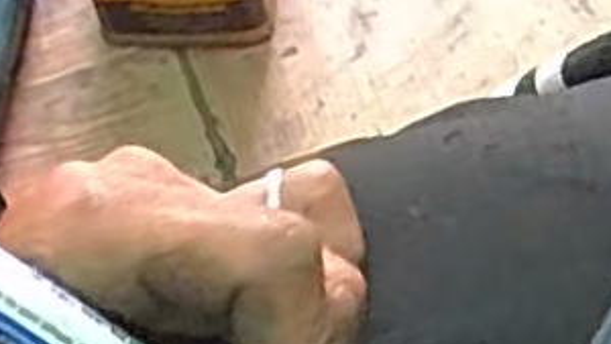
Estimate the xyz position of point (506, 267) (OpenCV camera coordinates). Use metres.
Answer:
(0.044, 0.021, 0.280)

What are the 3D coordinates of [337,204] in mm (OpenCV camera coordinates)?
(7, 8, 292)

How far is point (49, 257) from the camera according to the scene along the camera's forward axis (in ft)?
0.759

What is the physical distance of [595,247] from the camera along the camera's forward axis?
0.902 feet

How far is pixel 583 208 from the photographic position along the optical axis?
278mm

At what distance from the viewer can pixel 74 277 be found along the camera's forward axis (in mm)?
232

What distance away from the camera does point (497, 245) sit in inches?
11.10

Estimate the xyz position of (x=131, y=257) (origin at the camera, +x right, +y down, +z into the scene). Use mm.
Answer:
(-32, 16, 231)

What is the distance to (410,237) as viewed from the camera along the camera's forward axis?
289 mm

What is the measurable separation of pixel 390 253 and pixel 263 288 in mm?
69

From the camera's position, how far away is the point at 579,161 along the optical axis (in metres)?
0.284

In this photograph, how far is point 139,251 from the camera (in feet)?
0.756

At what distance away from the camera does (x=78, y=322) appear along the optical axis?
22.7 cm
